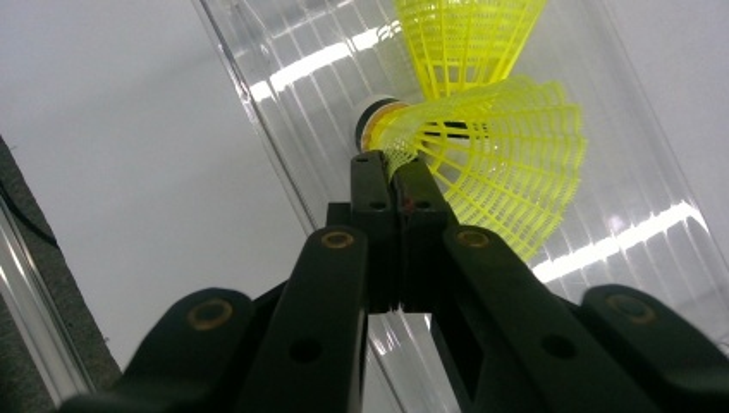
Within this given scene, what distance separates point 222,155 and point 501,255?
5.36 inches

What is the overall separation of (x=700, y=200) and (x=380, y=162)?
0.160 m

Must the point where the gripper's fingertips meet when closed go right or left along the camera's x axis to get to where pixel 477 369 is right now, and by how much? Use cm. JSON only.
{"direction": "right", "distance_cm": 1.7}

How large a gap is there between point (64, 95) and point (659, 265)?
11.21 inches

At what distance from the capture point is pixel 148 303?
0.556ft

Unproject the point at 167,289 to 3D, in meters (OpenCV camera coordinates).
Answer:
(-0.090, 0.038, 0.170)

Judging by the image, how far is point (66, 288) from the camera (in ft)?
2.608

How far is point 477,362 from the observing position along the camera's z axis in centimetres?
7.1

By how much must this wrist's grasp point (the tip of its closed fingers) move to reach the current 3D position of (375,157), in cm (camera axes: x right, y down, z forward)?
(-0.1, -1.2, 1.5)

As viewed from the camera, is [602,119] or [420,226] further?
[602,119]

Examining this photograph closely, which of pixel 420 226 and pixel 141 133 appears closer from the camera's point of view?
pixel 420 226

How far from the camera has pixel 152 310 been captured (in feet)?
0.557

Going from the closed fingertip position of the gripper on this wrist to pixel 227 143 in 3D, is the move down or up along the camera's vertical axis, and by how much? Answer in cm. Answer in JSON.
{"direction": "up", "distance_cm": 2.4}

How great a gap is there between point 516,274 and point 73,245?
0.190 meters

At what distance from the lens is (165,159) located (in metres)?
0.169

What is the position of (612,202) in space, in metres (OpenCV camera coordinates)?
(0.115, -0.002, 0.171)

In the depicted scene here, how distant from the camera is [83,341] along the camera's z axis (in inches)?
31.79

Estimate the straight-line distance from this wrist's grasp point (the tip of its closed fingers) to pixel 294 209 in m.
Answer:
0.072

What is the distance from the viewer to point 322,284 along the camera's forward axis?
6.6cm

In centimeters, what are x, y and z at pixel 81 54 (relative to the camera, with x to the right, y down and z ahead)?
(-12.9, -7.0, 16.9)

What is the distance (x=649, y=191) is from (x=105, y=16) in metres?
0.262

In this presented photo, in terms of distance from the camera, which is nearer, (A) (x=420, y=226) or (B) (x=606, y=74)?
(A) (x=420, y=226)

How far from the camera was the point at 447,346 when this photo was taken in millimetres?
80

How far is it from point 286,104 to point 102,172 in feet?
0.294

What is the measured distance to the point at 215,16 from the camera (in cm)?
16.9
